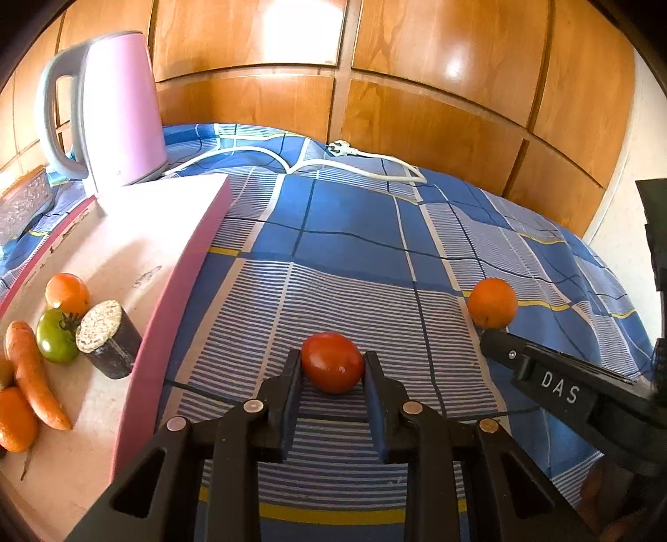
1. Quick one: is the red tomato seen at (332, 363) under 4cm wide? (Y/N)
Y
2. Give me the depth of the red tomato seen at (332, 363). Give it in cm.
10.5cm
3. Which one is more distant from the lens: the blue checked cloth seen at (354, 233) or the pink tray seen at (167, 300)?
the blue checked cloth
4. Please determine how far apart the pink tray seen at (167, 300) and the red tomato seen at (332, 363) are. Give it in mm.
86mm
